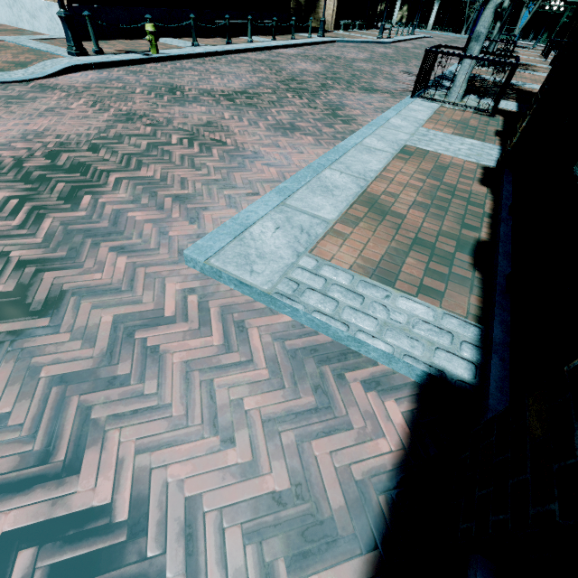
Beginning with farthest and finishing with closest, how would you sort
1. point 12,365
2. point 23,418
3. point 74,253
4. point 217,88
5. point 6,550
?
point 217,88 > point 74,253 > point 12,365 > point 23,418 > point 6,550

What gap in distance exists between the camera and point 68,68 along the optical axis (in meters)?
6.98

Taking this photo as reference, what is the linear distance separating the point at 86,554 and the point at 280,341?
1.41 meters

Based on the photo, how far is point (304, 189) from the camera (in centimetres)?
352

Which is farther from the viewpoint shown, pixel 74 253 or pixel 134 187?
pixel 134 187

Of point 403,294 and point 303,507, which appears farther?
point 403,294

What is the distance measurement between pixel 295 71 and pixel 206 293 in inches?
411

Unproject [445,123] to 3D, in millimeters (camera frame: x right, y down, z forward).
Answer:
(3410, -3606, 6289)

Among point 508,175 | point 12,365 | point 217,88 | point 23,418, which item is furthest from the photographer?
point 217,88

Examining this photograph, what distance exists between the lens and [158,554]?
4.19 ft

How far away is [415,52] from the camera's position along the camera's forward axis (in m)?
17.5

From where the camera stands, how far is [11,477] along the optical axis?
1424mm

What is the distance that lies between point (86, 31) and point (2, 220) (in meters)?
11.4

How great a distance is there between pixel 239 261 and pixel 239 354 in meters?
0.84

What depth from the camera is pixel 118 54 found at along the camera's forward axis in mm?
8492

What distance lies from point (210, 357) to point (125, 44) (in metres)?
13.1

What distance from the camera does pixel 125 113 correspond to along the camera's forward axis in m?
5.35

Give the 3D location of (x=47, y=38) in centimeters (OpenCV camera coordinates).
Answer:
(-789, -818, 944)

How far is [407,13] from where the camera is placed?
3928 centimetres

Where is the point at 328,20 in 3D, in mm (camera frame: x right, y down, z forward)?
(3148, -21528, 23156)

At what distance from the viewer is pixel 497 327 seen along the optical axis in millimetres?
2107

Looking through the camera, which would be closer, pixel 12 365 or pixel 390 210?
pixel 12 365

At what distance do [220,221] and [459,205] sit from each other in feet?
9.59
